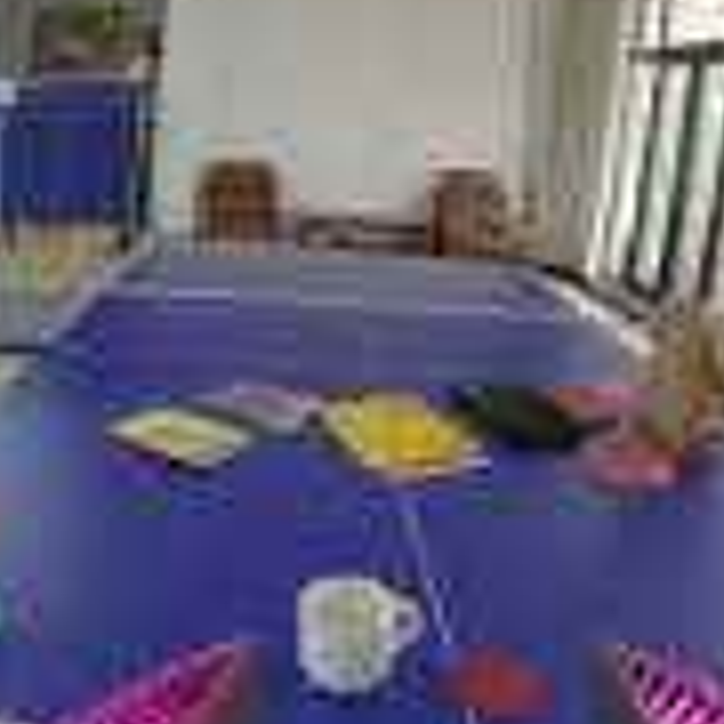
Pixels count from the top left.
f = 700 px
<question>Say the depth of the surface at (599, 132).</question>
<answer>6.12 meters.</answer>
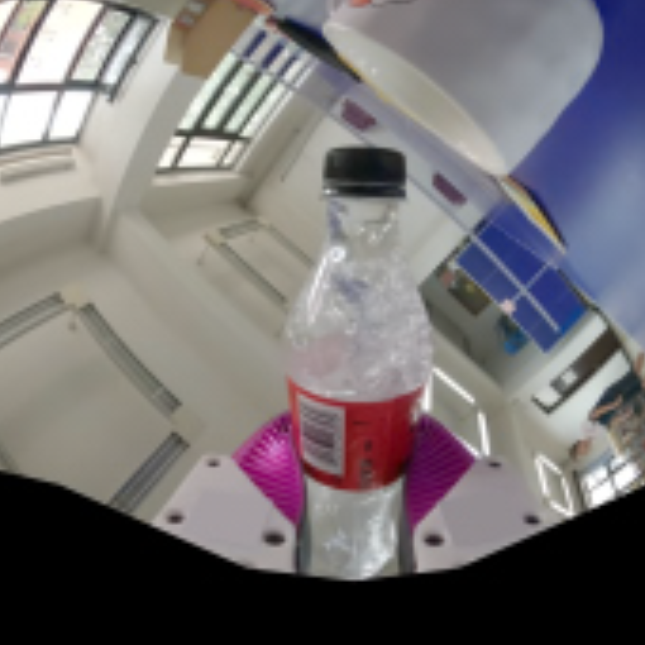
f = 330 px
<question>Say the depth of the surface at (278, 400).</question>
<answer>3.39 meters.</answer>
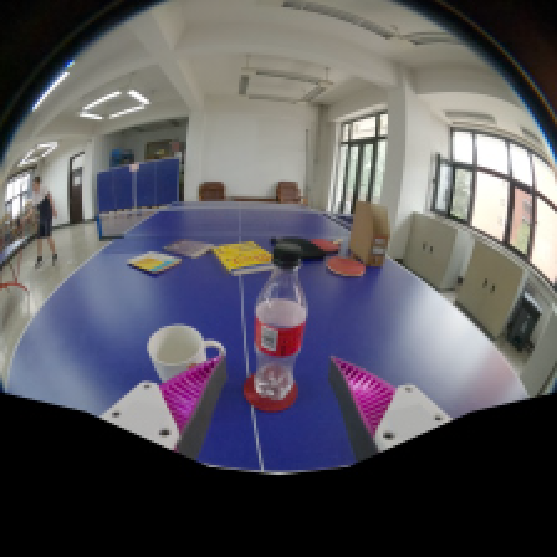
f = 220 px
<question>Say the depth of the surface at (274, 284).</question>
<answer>0.23 meters.</answer>
